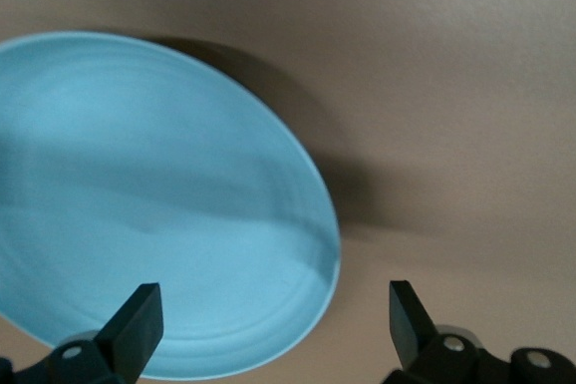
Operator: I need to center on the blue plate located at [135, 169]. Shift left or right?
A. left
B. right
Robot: A.
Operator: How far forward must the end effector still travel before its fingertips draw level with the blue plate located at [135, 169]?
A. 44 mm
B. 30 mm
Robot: B.
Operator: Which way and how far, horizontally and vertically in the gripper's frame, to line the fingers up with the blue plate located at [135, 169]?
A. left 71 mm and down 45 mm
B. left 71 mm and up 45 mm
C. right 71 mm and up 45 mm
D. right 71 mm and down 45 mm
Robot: B.
